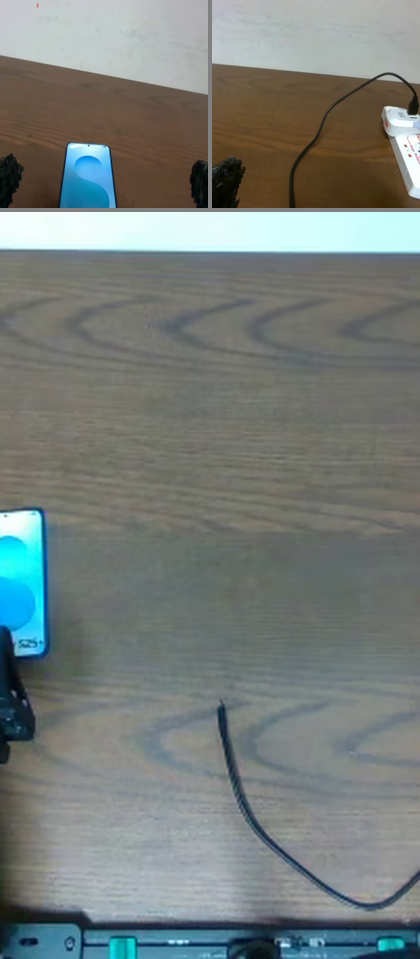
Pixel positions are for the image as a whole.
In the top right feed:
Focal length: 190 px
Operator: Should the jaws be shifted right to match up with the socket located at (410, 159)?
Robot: yep
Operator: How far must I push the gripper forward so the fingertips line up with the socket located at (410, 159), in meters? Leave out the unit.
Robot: 0.161
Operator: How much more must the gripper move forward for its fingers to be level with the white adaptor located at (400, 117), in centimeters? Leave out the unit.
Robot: 22.3
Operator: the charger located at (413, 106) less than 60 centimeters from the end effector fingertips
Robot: yep
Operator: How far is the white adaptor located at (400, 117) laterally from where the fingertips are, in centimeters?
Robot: 12.5 to the right
